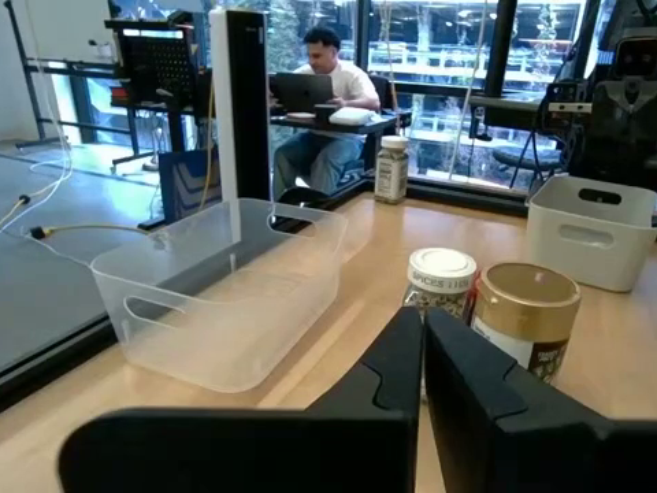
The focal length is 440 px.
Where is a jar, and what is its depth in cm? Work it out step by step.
Position in the image: (393, 158)
Edges: (389, 201), (394, 136)
Size in pixels = sqrt((394 - 389)^2 + (201 - 136)^2) = 65 px
True size ≈ 10.7 cm
Depth = focal length * true size / size in pixels = 440 * 10.7 / 65 = 72.4 cm
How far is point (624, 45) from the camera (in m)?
0.495
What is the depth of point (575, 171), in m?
0.661
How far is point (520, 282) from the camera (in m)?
0.269
